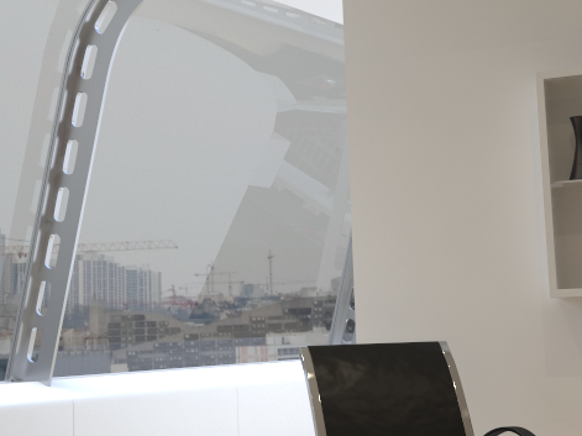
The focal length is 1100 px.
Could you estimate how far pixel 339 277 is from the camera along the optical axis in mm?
9493

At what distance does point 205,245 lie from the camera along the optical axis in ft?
26.3

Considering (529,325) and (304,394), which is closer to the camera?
(529,325)

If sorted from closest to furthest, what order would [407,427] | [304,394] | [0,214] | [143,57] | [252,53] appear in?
[407,427], [0,214], [143,57], [252,53], [304,394]

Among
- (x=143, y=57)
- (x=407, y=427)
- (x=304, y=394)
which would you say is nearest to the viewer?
(x=407, y=427)

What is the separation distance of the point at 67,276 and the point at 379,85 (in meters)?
2.60

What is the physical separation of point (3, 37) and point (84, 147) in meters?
0.82

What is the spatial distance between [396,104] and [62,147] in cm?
261

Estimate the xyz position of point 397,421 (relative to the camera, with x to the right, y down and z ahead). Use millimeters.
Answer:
(402, 772, 4208)

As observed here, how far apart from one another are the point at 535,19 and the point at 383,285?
1.33 meters

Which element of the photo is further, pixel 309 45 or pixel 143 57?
pixel 309 45

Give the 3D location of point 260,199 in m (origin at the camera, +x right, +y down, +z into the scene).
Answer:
(-0.24, -0.14, 8.42)

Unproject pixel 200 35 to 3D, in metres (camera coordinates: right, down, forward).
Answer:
(-0.61, -1.24, 7.38)

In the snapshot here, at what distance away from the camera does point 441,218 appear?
15.8ft

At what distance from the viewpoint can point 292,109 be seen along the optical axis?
27.9 feet

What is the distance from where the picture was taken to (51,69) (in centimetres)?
657

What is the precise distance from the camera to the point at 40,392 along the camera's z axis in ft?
21.4

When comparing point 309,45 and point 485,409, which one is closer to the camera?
point 485,409

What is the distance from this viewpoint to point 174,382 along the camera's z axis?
24.4 feet

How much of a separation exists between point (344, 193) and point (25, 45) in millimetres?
3633

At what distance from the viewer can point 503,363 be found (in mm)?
4654

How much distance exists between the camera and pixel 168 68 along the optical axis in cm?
733

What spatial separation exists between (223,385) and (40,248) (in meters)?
1.71
